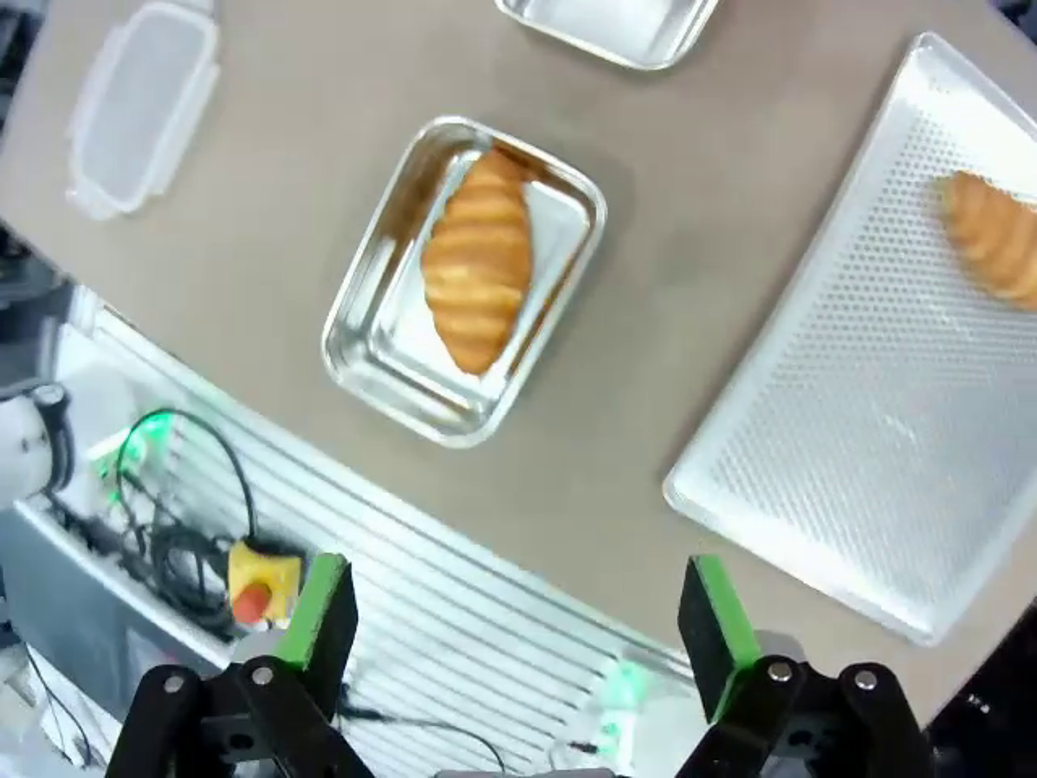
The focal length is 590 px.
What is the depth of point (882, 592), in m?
0.400
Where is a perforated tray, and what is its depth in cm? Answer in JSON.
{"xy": [862, 454], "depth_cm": 38.0}
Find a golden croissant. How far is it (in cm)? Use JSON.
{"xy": [477, 260], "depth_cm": 34.6}
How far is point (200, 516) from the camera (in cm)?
64.8
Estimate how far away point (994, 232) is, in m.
0.294
